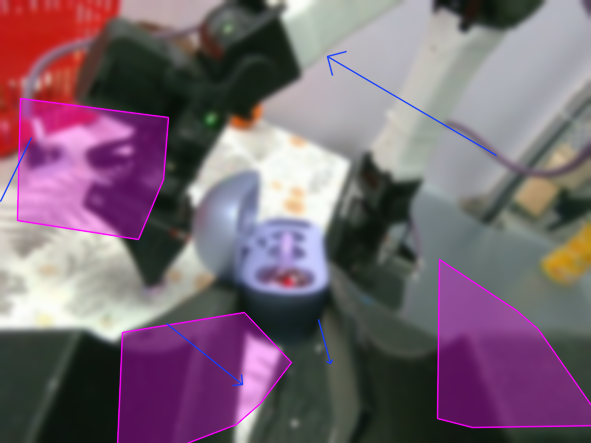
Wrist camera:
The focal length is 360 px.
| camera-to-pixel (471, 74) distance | 15.0 inches. |
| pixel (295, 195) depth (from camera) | 24.7 inches. |
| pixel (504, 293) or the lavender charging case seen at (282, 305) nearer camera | The lavender charging case seen at (282, 305). |
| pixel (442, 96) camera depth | 15.5 inches. |
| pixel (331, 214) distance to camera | 24.4 inches. |
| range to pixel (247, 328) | 4.4 inches. |
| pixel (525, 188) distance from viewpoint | 33.8 inches. |
